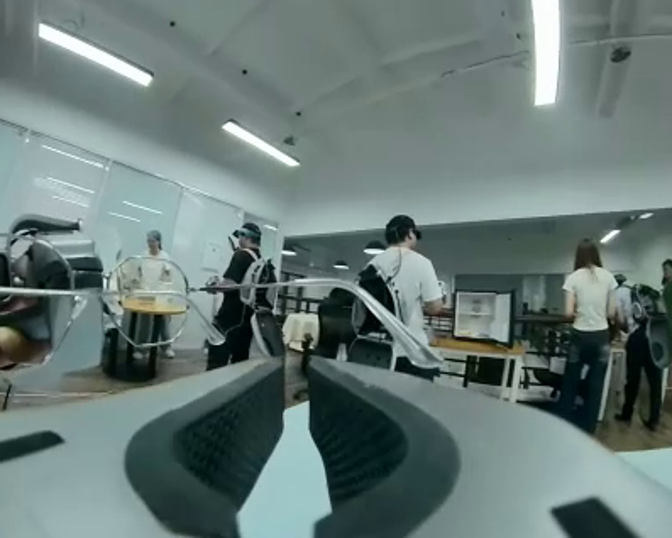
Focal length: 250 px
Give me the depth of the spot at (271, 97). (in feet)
I'd estimate 10.3 feet.
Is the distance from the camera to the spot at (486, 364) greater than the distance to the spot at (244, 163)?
no
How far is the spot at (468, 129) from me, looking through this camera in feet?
It's roughly 10.8 feet from the lens.
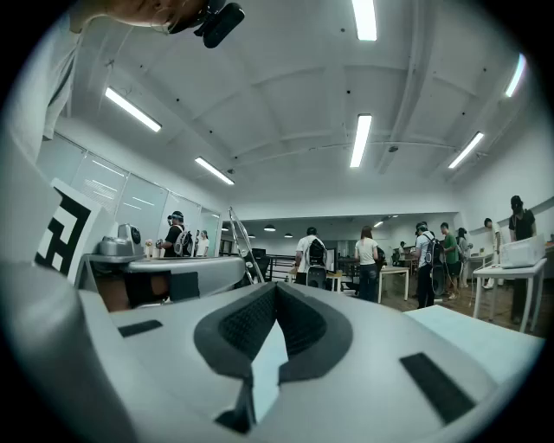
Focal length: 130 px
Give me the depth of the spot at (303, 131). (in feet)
I'd estimate 8.8 feet.
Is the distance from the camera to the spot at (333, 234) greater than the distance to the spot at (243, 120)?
yes
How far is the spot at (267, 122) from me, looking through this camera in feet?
It's roughly 8.3 feet from the lens.
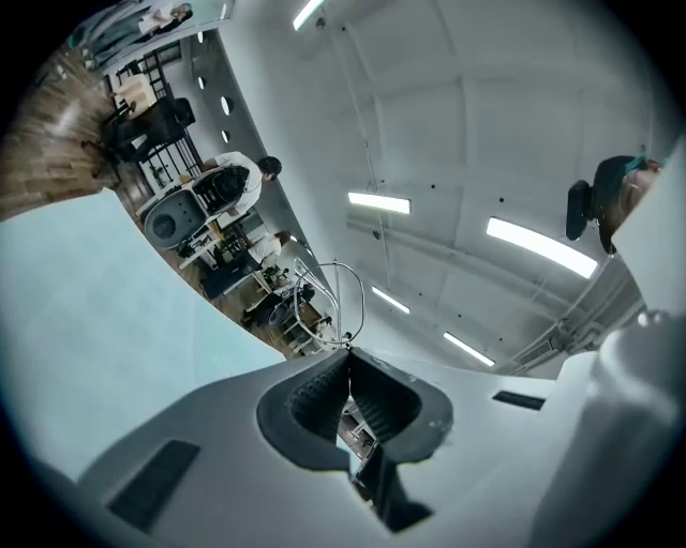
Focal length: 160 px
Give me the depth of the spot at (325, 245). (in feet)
I'd estimate 13.9 feet.
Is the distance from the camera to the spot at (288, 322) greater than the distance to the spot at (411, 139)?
yes
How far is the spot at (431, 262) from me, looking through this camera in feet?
It's roughly 10.5 feet from the lens.
